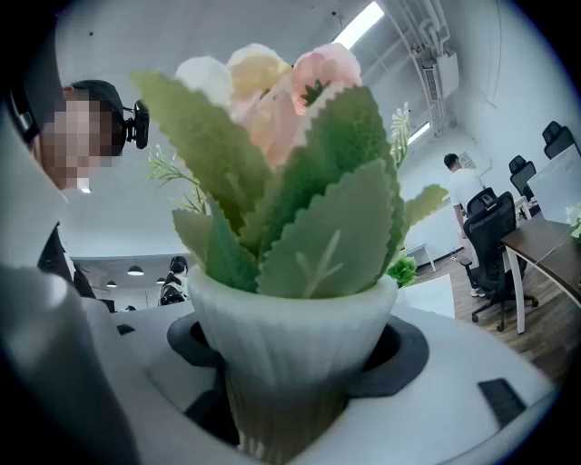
The image puts the spot at pixel column 387, row 118 at a depth of 2.24 metres.
